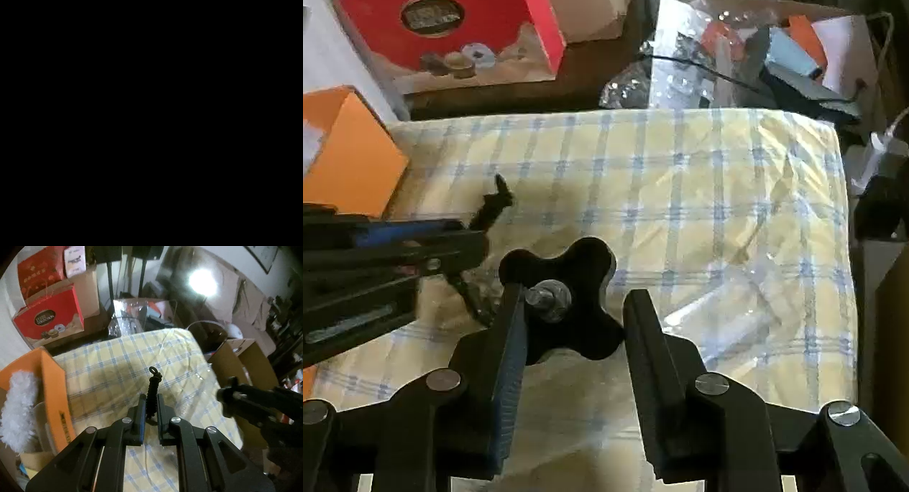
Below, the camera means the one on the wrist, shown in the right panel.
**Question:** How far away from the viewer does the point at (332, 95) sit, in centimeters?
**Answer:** Approx. 30 centimeters

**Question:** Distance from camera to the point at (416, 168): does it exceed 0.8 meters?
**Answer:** Nope

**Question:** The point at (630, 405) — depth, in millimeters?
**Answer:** Approx. 235 millimeters

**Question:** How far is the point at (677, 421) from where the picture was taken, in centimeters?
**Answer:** Approx. 7 centimeters

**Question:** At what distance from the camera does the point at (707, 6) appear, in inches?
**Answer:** Approx. 24 inches

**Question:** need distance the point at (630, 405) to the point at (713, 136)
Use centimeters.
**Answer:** Approx. 20 centimeters

